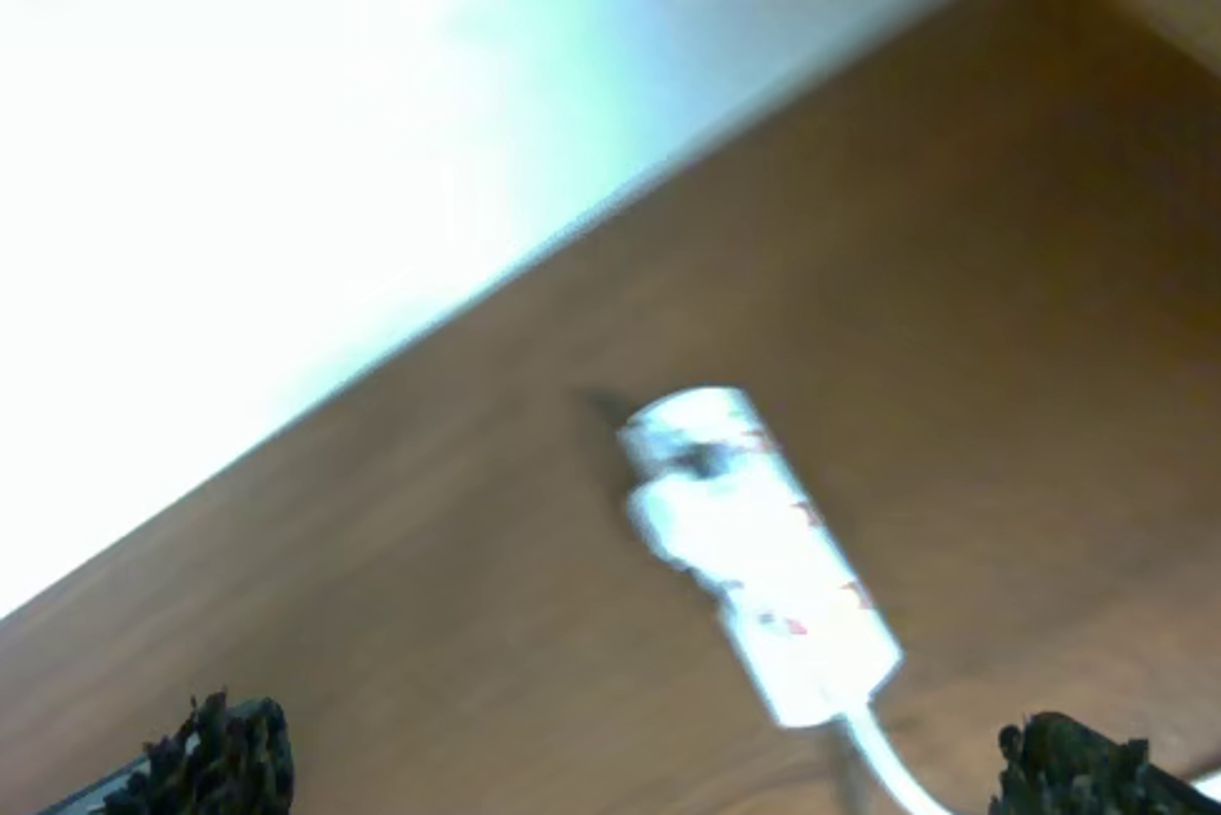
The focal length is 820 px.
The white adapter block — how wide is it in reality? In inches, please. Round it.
3
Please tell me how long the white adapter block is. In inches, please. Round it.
8
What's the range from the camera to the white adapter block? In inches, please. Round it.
17
